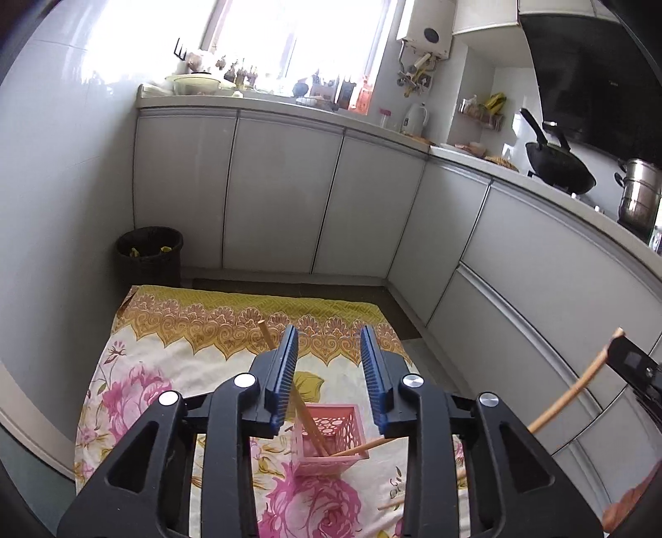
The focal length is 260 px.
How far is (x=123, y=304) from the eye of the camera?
41.8 cm

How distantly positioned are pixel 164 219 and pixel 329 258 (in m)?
0.740

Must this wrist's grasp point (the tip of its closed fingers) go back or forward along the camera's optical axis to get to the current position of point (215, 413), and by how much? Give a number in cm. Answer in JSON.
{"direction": "back", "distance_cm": 7.1}

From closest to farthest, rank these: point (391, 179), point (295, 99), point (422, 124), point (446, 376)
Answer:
point (446, 376) < point (391, 179) < point (295, 99) < point (422, 124)

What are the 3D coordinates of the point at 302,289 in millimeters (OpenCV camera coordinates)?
(-136, 86, 1187)

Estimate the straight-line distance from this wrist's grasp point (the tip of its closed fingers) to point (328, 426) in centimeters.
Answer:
24.8

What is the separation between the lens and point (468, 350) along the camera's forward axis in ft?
2.536

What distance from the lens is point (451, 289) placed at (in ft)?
2.902

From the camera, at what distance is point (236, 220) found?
937 millimetres

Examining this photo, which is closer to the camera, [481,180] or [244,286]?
[481,180]

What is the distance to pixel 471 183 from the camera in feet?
2.592

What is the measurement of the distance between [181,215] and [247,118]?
44.2cm

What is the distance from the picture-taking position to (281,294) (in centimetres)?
111.7

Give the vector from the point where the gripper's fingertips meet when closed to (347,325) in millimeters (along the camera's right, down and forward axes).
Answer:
(36, 85, 426)

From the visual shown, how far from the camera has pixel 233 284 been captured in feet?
3.520

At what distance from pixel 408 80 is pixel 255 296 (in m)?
1.552

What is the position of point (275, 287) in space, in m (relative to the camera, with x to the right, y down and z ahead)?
(-0.255, 0.072, 1.144)

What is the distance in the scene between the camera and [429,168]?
3.286 ft

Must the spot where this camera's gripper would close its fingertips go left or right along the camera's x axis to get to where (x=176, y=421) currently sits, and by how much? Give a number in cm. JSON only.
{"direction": "left", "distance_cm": 4.5}

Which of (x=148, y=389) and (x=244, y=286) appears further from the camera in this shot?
(x=244, y=286)

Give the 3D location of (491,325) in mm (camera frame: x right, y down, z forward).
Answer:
(515, 175, 695)

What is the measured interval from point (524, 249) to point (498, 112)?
107.4 cm

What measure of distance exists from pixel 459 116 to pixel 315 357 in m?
1.475

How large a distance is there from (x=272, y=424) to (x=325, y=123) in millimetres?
972

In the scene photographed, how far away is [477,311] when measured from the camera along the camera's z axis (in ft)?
2.483

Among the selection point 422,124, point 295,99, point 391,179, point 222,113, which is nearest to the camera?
point 222,113

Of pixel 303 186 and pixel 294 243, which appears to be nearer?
pixel 303 186
